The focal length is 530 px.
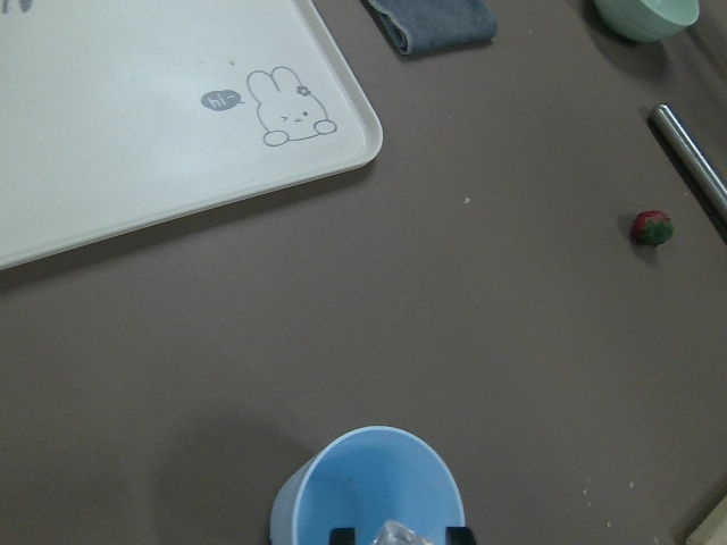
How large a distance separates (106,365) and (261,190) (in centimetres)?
13.8

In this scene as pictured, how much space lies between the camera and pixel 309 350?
0.32 metres

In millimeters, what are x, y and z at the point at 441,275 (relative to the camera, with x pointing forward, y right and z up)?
(381, 56, 0)

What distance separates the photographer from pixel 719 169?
0.59 m

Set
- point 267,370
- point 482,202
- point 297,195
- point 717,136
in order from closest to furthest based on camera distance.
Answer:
1. point 267,370
2. point 297,195
3. point 482,202
4. point 717,136

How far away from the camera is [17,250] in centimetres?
27.5

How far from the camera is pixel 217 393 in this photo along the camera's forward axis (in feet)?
0.95

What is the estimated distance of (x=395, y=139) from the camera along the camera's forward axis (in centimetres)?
41.4

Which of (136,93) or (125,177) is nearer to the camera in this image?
(125,177)

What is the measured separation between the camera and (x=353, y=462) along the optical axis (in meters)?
0.28

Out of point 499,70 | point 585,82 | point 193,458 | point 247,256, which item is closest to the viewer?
point 193,458

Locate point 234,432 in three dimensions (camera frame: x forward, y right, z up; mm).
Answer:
(285, -70, -84)

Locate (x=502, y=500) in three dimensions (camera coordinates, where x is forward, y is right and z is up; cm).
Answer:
(33.2, 8.7, -14.1)

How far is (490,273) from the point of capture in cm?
39.9

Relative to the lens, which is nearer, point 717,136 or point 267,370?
point 267,370

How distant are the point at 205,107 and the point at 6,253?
0.15 m

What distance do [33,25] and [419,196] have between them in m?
0.28

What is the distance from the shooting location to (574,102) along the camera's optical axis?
0.53m

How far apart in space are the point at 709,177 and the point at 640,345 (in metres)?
0.23

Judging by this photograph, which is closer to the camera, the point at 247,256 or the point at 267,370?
the point at 267,370

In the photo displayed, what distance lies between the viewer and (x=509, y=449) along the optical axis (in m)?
0.35

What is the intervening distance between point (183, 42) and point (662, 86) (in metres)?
0.54
